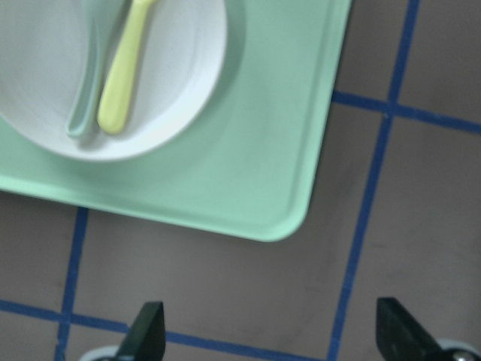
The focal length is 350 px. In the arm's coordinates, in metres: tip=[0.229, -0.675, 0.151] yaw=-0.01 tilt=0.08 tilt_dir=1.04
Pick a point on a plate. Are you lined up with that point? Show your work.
Plate: pixel (42, 33)
Spot straight below the gripper: (250, 241)
Error right in the image ≈ -0.165 m
Error up in the image ≈ 0.178 m
Image right, in the arm's axes = (cos(yaw), sin(yaw)) = (cos(-0.01), sin(-0.01)) = (1.000, -0.010)
Image up, in the arm's axes = (-sin(yaw), cos(yaw)) = (0.010, 1.000)
Move = error right × image right + error up × image up = -0.165 × (1.000, -0.010) + 0.178 × (0.010, 1.000) = (-0.163, 0.180) m
New position = tip + move = (0.229, -0.675) + (-0.163, 0.180) = (0.066, -0.495) m
Distance to move = √((-0.163)² + 0.180²) = 0.243 m
Lined up (within 0.02 m)? 0.243 ≥ 0.02, so no
